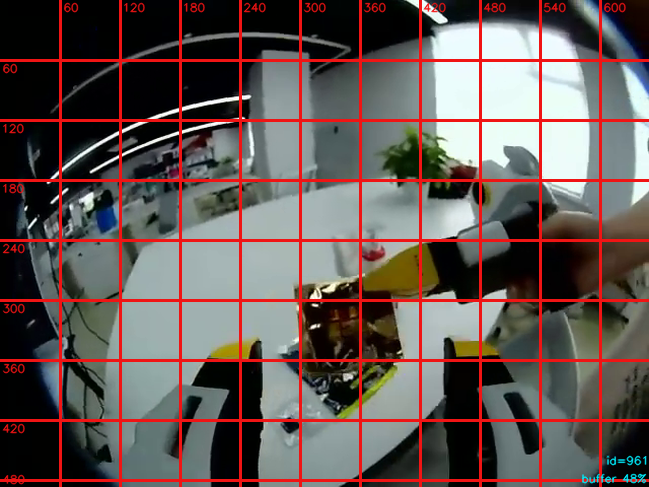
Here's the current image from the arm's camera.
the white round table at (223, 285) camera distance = 48.2 centimetres
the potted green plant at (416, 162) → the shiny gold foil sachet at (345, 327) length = 97.0 centimetres
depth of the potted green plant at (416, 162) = 91.7 centimetres
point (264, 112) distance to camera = 208.7 centimetres
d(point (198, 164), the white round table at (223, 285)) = 472.6 centimetres
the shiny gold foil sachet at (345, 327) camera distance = 12.9 centimetres
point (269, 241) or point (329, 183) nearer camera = point (269, 241)
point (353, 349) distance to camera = 12.3 centimetres
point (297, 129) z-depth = 248.3 centimetres
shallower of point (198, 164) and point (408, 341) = point (408, 341)
